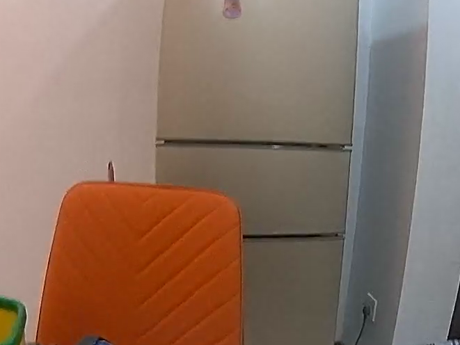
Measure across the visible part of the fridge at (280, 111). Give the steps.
Actual size ≈ 50.8 cm
Edges: (158, 105), (352, 115)
Size in pixels = √((352 - 158)² + (115 - 105)²) = 194 px
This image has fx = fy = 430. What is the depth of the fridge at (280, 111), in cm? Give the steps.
Depth = focal length × actual size / size in pixels = 430 × 50.8 / 194 = 112.6 cm
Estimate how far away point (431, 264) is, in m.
1.373
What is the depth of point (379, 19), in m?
1.515
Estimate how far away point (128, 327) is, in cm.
68.4
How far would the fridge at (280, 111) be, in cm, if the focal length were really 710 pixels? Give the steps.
Depth = focal length × actual size / size in pixels = 710 × 50.8 / 194 = 185.9 cm
